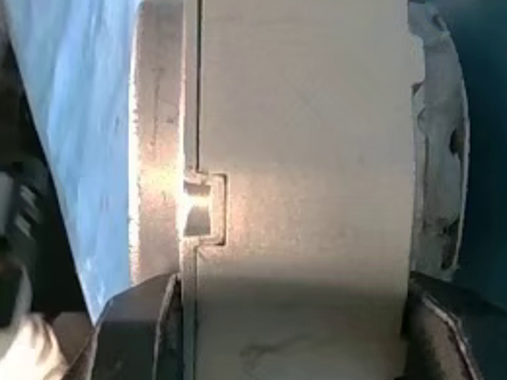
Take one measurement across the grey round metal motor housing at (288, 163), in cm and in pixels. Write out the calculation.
Actual size ≈ 4.4 cm
Edges: (129, 163), (467, 163)
Apparent size = 467 − 129 = 338 px
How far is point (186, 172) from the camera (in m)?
0.084
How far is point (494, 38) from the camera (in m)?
0.113
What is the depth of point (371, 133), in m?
0.082
